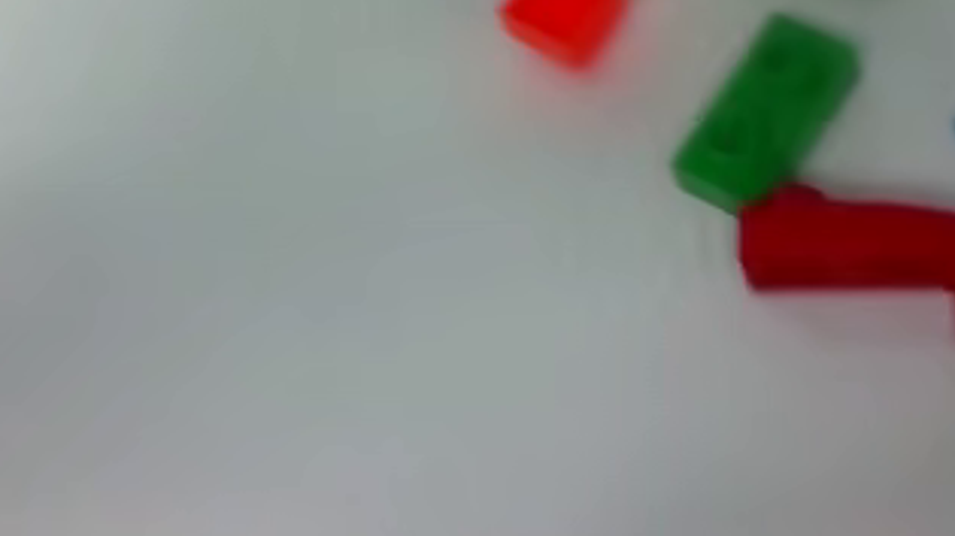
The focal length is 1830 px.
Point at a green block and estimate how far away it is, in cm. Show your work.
Location: (756, 134)
Edge pixels: (709, 202), (823, 34)
Size in pixels = sqrt((823 - 709)^2 + (202 - 34)^2) = 203 px
Real size: about 3.4 cm
Distance from the camera = focal length * real size / size in pixels = 1830 * 3.4 / 203 = 30.7 cm
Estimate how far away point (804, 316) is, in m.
0.286
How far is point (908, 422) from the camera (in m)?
0.275
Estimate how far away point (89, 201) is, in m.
0.337
